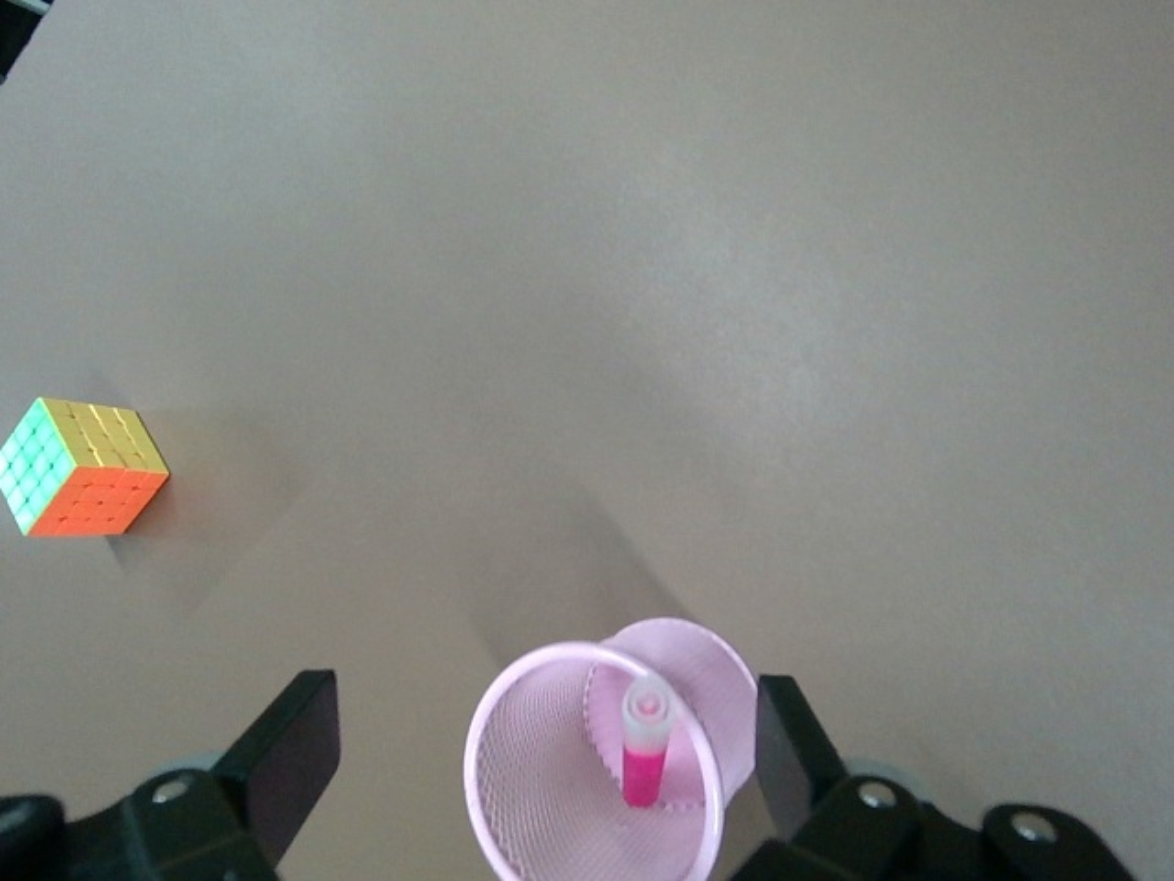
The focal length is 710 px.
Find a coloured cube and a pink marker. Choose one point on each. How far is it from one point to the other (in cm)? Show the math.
Coloured cube: pixel (83, 468), depth ≈ 40.4 cm
Pink marker: pixel (641, 744), depth ≈ 22.1 cm
Difference in the image plane ≈ 31.7 cm
Depth difference = 40.4 − 22.1 = 18.3 cm
Total distance = √(difference in the image plane² + depth difference²) = √(31.7² + 18.3²) = 36.6 cm
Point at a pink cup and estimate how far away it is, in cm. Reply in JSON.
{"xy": [549, 790], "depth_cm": 27.5}
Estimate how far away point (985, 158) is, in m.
0.278
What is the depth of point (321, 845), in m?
0.377
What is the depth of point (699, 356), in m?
0.318
